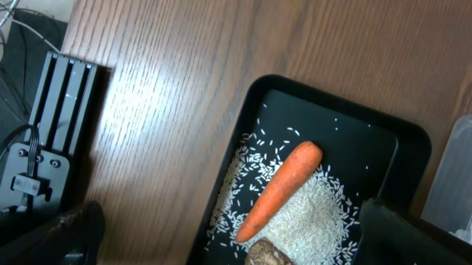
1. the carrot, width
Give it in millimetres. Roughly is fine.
26 mm
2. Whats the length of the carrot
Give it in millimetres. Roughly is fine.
135 mm
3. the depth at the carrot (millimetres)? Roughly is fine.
278 mm
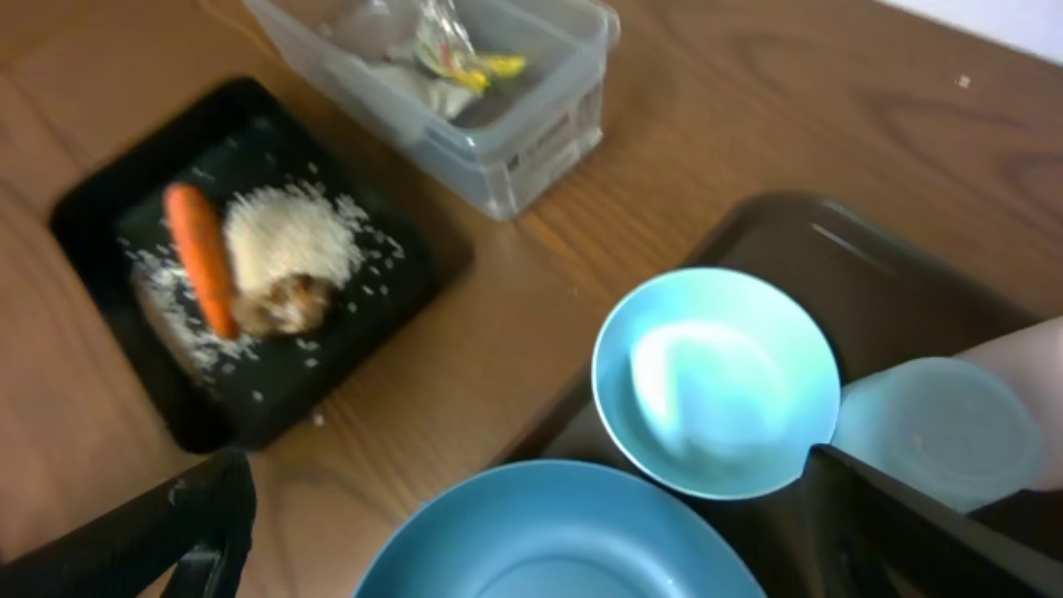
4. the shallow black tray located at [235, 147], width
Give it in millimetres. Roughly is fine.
194 mm
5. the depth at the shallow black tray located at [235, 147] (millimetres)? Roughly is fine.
452 mm
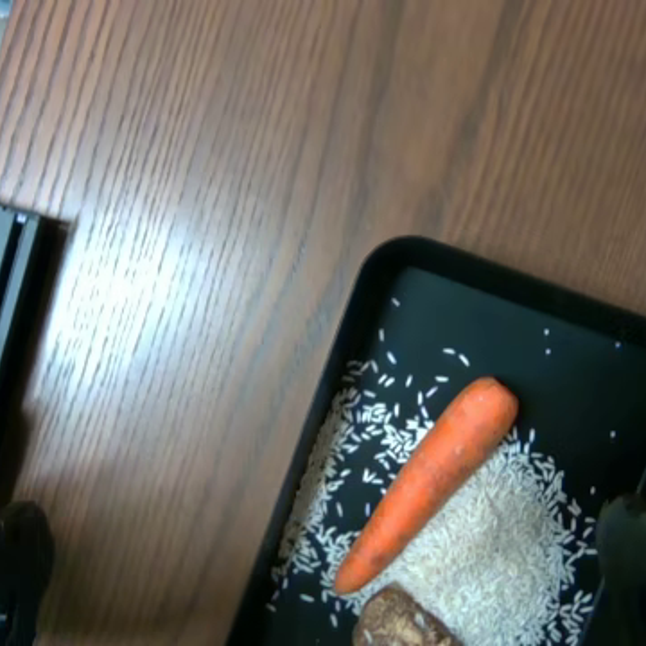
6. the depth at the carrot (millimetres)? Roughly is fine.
281 mm
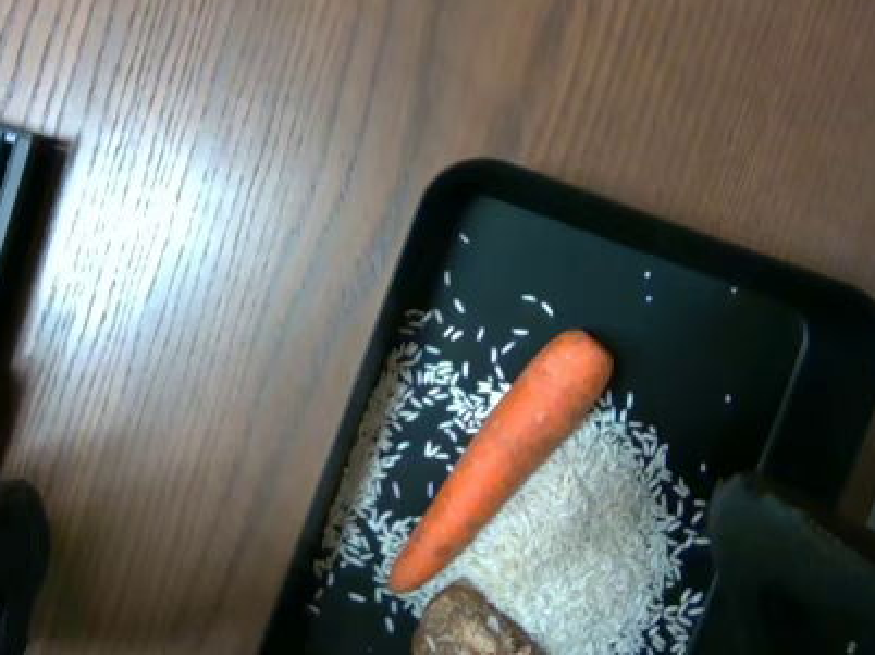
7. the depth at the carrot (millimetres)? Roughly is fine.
281 mm
